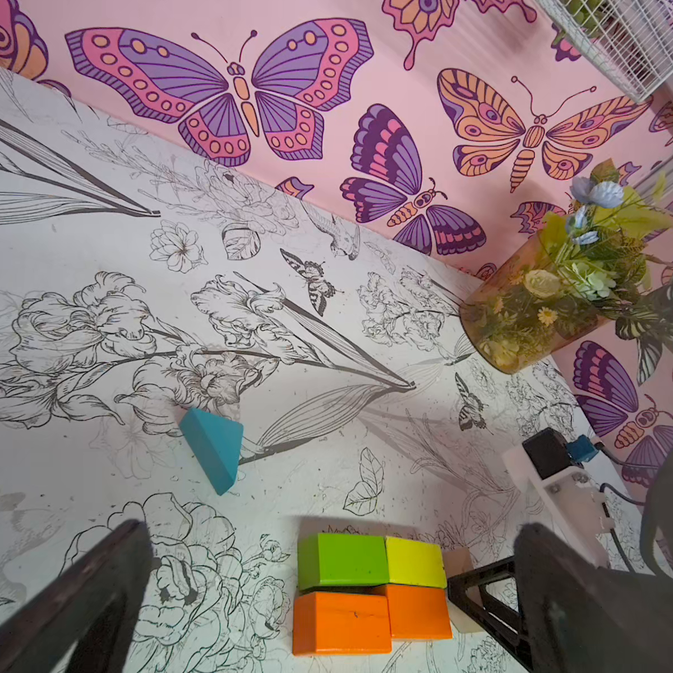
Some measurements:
left or right of the gripper, the yellow brick seen at <415, 562>? Answer: right
left or right of the gripper, the teal wedge seen at <213, 449>? Answer: left
How much left-right adjustment before the fingers are lined up with the green brick seen at <342, 559>? Report lengths in cm. Answer: 0.5 to the right
After going 8 centimeters forward, am I still short of the yellow brick seen at <415, 562>? Return a boolean. Answer: true
If I want the jaws centered on the yellow brick seen at <415, 562> vertically in the wrist view, how far up or down do I go? Report lengths in cm. Answer: 20.1 down
Question for the scene: gripper goes 6.6 centimeters ahead in its facing direction — is the green brick seen at <342, 559> still beyond it? Return a boolean. Answer: true
Determine if the end effector, advanced 10 centimeters along its pointing direction, would still be short of the teal wedge seen at <213, 449>. Return a boolean. Answer: true
